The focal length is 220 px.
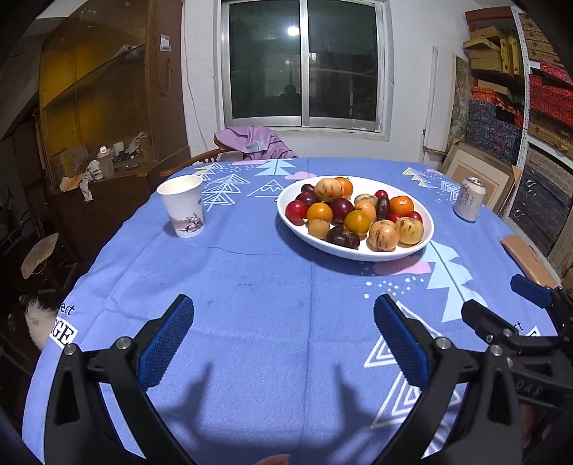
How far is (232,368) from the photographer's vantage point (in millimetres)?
165

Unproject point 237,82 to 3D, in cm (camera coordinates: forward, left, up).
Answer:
(124.3, 31.7, 106.8)

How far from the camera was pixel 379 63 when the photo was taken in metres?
1.070

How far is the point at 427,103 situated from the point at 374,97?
0.401 m

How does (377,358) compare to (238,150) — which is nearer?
(377,358)

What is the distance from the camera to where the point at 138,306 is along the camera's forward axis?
210 millimetres

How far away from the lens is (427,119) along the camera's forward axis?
115.2cm

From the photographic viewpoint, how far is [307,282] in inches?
9.92

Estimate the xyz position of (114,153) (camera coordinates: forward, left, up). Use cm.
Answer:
(118.9, 124.0, 60.5)

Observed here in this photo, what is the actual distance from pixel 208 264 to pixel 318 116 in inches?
55.99

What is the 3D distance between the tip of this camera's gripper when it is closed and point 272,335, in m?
0.088

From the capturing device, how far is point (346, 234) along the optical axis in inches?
10.64

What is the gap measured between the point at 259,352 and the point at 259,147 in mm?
1062

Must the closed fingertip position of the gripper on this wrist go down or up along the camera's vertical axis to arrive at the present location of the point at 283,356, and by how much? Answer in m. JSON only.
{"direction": "down", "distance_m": 0.073}

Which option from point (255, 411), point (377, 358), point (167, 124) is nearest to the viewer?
point (255, 411)

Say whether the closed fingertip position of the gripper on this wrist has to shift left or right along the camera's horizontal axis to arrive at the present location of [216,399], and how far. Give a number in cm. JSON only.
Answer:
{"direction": "left", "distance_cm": 5.5}

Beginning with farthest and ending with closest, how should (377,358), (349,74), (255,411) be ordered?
(349,74) > (377,358) > (255,411)

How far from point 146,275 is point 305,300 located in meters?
0.208

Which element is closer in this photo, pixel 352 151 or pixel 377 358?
pixel 377 358

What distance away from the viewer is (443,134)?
1.180 meters

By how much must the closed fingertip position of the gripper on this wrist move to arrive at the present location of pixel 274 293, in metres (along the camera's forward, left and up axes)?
(0.108, 0.009, -0.029)

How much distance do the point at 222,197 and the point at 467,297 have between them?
1.533ft

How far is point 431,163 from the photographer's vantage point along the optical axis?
4.377 ft

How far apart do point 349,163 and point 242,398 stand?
62.3 cm

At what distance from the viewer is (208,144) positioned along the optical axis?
4.438 ft

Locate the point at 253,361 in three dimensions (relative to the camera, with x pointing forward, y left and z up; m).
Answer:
(0.172, 0.026, -0.111)

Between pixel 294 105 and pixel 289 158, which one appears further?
pixel 294 105
